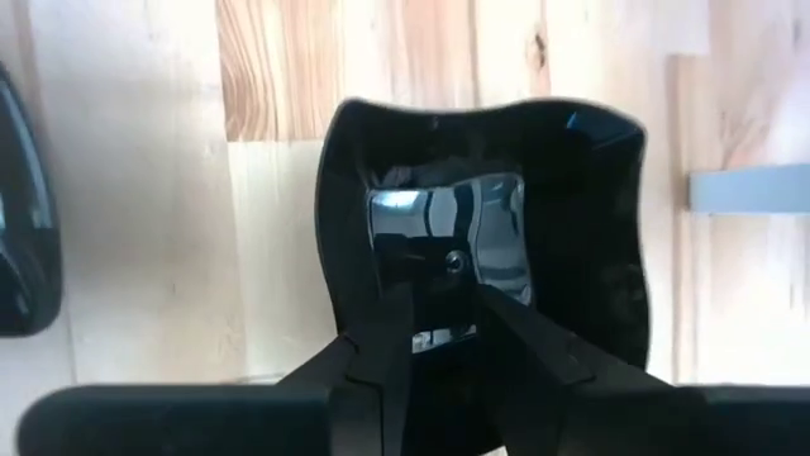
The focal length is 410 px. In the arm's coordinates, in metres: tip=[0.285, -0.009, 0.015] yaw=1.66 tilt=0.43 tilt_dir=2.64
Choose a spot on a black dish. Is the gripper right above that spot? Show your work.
Black dish: pixel (481, 253)
Going straight down, the gripper lands at: (431, 293)
Gap right in the image: about 0.017 m
Gap up in the image: about 0.011 m
Image right, in the arm's axes = (cos(yaw), sin(yaw)) = (cos(1.66), sin(1.66)) = (-0.089, 0.996)
Image up, in the arm's axes = (-sin(yaw), cos(yaw)) = (-0.996, -0.089)
Move = gap right * image right + gap up * image up = 0.017 * (-0.089, 0.996) + 0.011 * (-0.996, -0.089) = (-0.012, 0.016) m
Target = tip + move = (0.285, -0.009) + (-0.012, 0.016) = (0.273, 0.007) m
Length of the move = sqrt((-0.012)^2 + 0.016^2) = 0.02000 m
Lined up (within 0.02 m)? 0.02000 >= 0.02, so no
